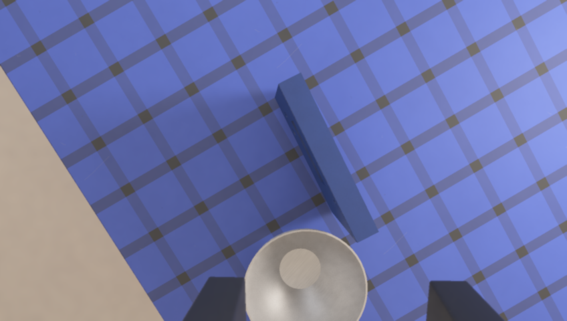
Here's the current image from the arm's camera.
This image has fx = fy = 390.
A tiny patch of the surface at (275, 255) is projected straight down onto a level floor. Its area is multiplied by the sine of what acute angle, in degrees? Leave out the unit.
41

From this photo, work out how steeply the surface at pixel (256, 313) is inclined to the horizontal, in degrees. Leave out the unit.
72

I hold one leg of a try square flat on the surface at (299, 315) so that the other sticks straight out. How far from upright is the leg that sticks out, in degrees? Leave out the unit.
54

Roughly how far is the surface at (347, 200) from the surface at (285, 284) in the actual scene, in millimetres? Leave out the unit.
168

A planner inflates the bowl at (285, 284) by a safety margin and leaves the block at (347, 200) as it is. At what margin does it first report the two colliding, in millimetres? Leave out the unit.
12

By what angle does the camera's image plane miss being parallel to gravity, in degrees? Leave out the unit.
85

